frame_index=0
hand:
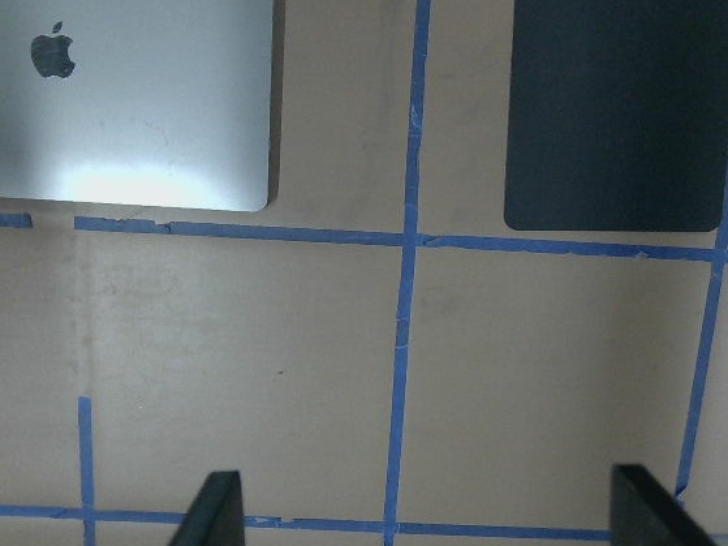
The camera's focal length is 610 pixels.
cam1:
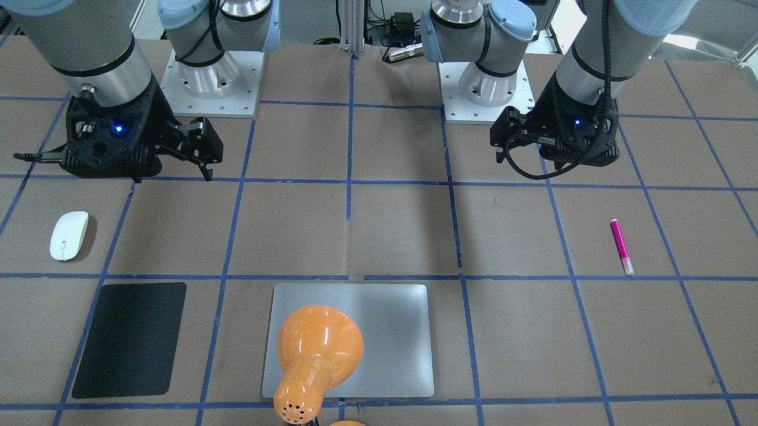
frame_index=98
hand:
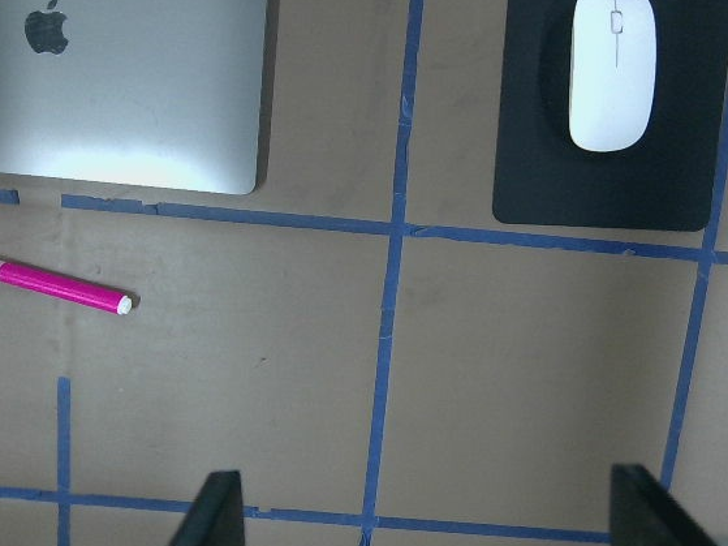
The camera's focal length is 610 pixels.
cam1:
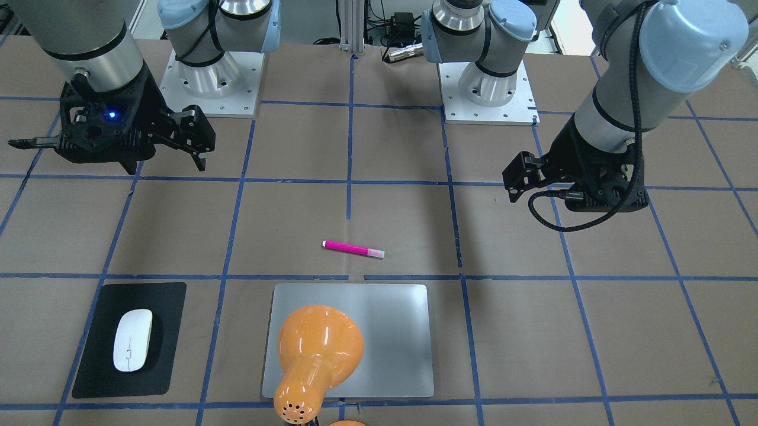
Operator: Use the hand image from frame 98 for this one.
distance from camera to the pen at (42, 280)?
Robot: 17.9 inches
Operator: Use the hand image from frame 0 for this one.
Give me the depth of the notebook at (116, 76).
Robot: 17.0 inches
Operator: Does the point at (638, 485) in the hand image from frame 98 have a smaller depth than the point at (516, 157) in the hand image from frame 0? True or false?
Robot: true
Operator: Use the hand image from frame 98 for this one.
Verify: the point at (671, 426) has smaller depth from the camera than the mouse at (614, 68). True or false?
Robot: false
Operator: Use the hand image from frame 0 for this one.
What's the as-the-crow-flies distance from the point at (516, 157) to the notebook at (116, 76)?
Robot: 11.5 inches
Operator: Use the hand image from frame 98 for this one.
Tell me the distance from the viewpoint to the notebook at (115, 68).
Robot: 17.1 inches
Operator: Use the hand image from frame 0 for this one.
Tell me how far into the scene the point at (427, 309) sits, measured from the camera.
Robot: 18.4 inches
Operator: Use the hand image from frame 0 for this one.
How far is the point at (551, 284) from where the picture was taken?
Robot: 18.3 inches
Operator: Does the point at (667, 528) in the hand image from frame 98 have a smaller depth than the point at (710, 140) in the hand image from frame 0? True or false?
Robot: true
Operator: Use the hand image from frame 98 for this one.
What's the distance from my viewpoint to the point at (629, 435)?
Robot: 19.1 inches
